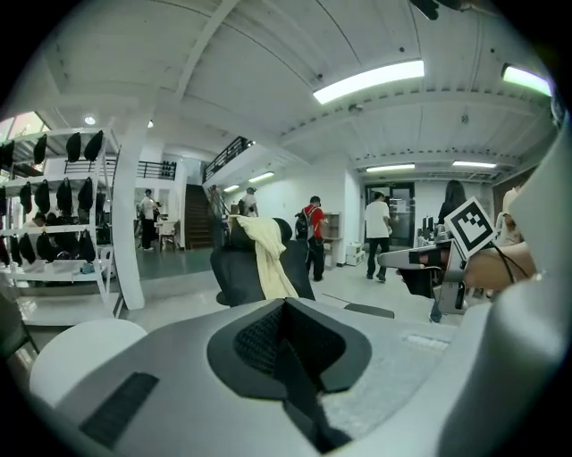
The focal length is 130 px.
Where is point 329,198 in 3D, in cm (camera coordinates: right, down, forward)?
(110.2, -77.0, 323.9)

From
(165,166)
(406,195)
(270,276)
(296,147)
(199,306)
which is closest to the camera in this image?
(270,276)

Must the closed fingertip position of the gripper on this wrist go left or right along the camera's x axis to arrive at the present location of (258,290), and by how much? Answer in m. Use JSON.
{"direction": "left", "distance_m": 0.125}

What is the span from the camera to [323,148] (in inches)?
117.82

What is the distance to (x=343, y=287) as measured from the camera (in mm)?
2075

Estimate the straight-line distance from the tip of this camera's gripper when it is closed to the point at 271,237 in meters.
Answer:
0.558

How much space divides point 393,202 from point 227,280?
5709 mm

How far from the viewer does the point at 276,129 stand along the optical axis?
2.341 metres

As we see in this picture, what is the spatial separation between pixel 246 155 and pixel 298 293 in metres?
3.895

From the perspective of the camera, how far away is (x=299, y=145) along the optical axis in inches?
114.45

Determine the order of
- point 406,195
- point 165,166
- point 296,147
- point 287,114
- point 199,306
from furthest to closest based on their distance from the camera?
point 165,166, point 406,195, point 296,147, point 287,114, point 199,306

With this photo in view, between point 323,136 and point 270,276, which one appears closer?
point 270,276

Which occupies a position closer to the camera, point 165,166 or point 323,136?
point 323,136

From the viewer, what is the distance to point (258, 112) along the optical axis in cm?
181.7

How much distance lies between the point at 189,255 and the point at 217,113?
291.1 cm

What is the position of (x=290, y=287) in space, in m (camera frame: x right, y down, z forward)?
(0.023, 0.290, 0.633)

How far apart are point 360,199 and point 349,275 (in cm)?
300.7

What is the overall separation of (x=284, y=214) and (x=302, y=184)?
1094 mm

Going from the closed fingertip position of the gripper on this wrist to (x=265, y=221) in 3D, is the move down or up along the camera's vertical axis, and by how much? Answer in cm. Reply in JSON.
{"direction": "up", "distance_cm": 9.3}

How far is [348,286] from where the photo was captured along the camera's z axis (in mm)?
2094

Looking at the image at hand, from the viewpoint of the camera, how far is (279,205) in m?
4.373

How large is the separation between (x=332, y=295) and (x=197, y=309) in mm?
1860

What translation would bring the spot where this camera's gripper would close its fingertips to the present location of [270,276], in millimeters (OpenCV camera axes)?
(-79, 171, 509)

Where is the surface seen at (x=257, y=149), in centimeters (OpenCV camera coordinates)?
(-69.0, -201.2, 306.7)

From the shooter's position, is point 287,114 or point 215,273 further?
point 287,114

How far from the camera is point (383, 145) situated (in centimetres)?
240.5

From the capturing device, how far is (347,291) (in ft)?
6.366
